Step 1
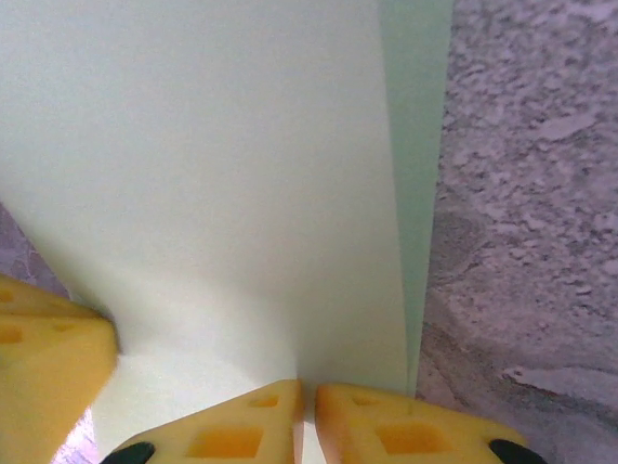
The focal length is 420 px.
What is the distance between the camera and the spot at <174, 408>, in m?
0.119 m
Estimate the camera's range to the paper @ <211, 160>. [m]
0.079 m
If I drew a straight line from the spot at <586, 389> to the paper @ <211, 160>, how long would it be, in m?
0.073 m
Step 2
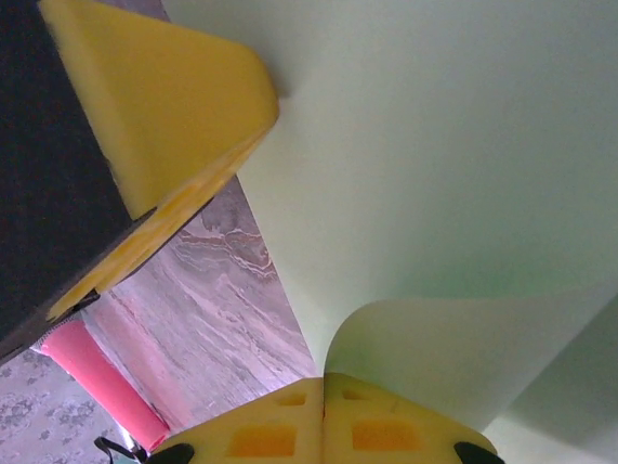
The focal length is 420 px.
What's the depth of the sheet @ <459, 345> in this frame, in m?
0.085 m
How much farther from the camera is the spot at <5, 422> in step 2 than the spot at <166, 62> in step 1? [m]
0.499 m
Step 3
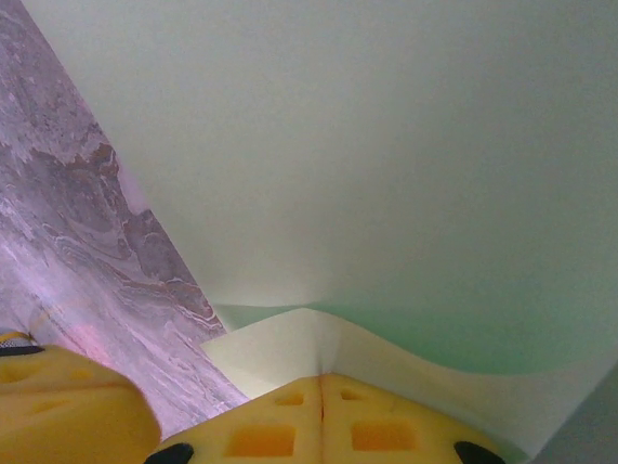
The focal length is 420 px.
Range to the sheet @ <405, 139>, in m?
0.054 m
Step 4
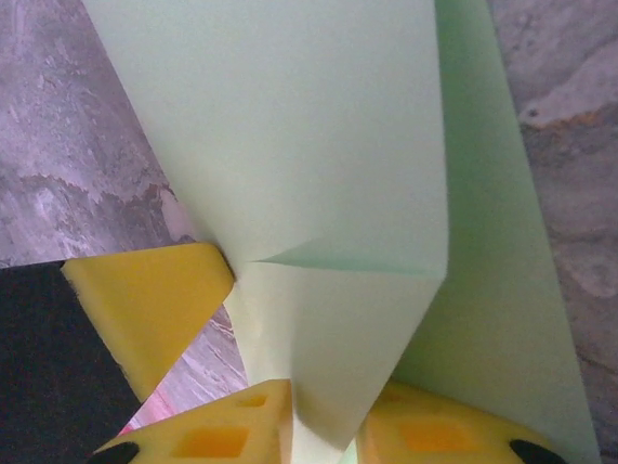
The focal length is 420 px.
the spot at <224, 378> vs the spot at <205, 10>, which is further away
The spot at <224, 378>
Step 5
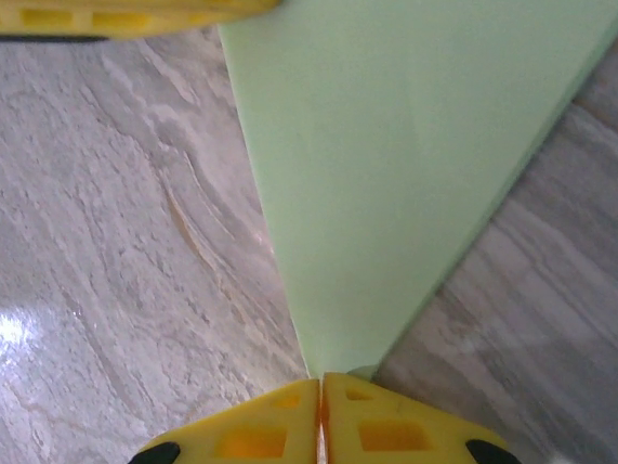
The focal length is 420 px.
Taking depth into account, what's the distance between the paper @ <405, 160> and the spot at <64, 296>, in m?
0.118 m
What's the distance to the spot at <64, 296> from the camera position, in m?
0.136 m
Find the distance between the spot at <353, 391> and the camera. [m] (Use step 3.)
0.081 m
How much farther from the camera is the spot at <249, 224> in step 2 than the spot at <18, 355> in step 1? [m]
0.037 m
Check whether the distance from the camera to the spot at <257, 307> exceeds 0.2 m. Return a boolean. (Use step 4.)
False
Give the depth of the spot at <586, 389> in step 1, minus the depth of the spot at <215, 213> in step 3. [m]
-0.027 m
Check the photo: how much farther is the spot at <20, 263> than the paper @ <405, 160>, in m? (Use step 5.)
0.069 m
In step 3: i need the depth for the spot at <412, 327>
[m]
0.069 m
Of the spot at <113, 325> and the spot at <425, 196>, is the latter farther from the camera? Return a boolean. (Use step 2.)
False
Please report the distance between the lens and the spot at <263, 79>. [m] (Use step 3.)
0.065 m
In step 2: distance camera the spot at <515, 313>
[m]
0.074 m
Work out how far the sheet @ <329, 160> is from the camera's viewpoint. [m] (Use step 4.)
0.075 m
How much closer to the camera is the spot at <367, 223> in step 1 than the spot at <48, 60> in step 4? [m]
0.095 m
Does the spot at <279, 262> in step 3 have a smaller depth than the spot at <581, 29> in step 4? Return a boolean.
False
